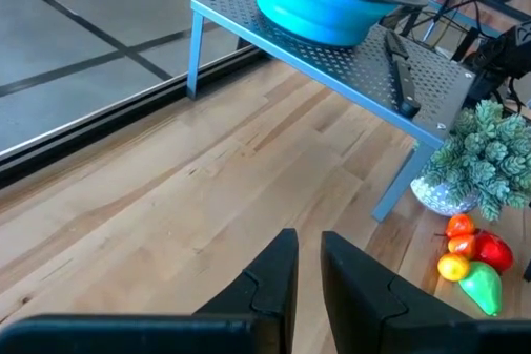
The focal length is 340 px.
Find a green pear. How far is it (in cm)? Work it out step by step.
Location: (482, 285)
Endpoints: (473, 299), (498, 274)
Size in pixels = √((498 − 473)² + (299 − 274)²) = 35 px
Actual size ≈ 4.0 cm
Depth = focal length × actual size / size in pixels = 340 × 4.0 / 35 = 38.9 cm
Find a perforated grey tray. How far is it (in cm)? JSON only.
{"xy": [351, 69], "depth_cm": 37.4}
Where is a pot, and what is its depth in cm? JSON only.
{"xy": [430, 194], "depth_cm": 42.7}
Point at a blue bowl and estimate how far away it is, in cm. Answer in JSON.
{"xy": [334, 22], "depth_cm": 35.3}
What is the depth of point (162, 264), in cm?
31.4
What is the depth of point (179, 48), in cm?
224.9
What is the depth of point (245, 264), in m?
0.336
